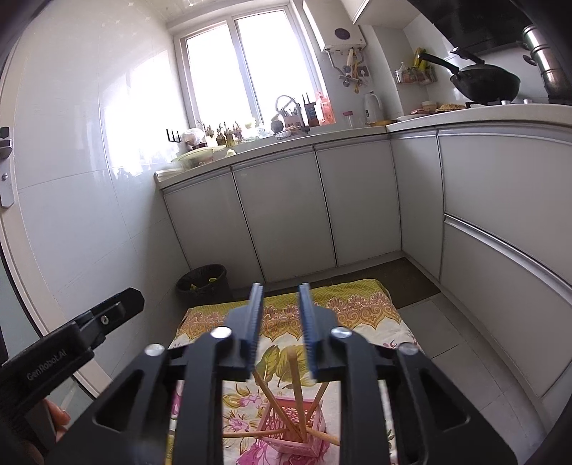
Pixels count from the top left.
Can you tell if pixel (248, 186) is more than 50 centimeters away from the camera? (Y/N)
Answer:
Y.
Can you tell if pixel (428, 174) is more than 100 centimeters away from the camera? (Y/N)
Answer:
N.
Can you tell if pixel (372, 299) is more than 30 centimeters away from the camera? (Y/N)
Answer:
Y.
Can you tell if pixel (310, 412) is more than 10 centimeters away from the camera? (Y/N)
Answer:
Y.
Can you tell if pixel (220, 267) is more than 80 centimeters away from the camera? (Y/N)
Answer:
Y.
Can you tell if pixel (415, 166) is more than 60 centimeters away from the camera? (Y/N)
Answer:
Y.
